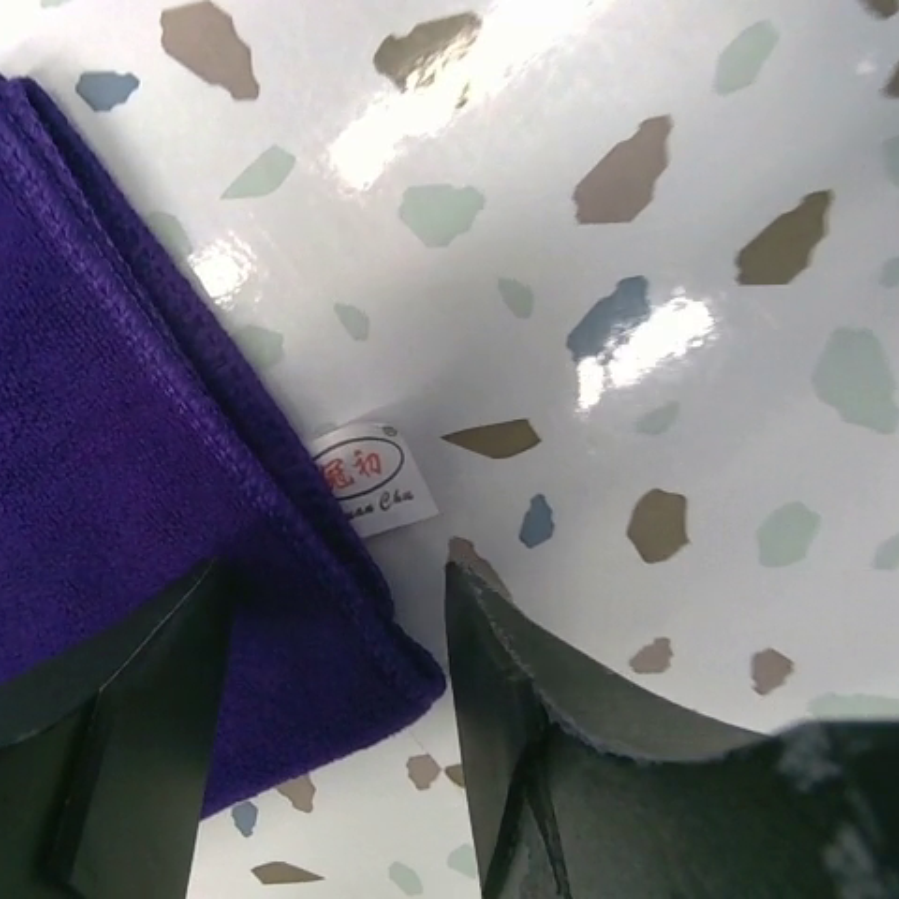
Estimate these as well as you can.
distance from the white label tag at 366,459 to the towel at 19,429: 3 in
